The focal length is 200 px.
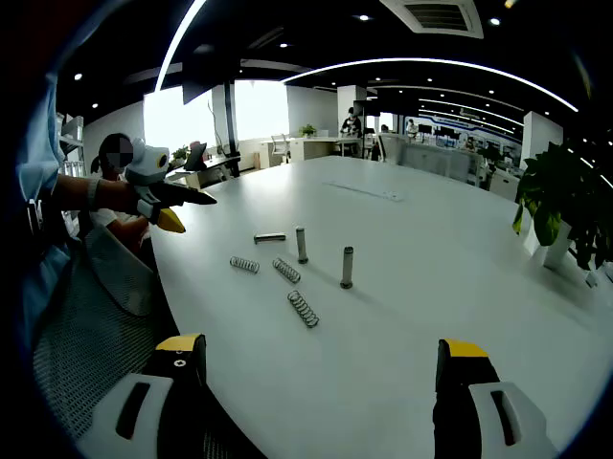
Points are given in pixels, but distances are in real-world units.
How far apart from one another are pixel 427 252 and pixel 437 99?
575.4 centimetres

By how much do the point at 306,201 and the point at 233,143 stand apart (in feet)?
2.630

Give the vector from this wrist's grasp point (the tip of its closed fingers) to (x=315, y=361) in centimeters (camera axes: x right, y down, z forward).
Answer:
(-0.4, 5.4, 5.0)

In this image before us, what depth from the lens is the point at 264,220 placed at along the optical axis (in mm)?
448

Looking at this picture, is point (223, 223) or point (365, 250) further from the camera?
point (223, 223)

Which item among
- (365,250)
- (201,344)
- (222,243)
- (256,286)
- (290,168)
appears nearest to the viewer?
(201,344)

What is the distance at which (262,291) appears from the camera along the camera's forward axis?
261 millimetres

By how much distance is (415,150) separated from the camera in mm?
985

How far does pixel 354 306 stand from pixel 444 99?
5.983m

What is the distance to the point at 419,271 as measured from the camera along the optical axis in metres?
0.282

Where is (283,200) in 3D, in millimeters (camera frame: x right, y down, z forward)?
(-91, -122, 553)

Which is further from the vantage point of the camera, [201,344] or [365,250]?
[365,250]

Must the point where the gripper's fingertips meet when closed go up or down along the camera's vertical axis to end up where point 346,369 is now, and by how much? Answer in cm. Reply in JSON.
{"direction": "down", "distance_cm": 5.9}

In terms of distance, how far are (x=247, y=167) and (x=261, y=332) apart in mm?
4694

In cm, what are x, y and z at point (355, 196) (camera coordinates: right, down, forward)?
(11.4, -13.6, 56.1)

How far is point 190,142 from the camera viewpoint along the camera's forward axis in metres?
3.134

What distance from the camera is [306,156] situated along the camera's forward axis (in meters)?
3.487

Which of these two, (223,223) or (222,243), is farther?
(223,223)

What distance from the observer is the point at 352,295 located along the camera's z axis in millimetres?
251

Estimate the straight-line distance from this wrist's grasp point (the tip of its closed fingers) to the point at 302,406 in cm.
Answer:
8.2

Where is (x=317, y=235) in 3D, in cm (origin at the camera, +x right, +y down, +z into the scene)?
(0.3, -1.5, 38.1)

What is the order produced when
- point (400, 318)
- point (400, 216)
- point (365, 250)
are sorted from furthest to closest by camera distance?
1. point (400, 216)
2. point (365, 250)
3. point (400, 318)

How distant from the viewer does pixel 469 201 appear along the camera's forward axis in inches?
21.91

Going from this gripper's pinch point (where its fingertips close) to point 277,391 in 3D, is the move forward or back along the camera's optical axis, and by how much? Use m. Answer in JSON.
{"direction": "forward", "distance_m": 0.022}

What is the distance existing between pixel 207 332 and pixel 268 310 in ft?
0.270

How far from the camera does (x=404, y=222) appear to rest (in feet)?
1.371

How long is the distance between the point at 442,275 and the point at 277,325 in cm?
24.7
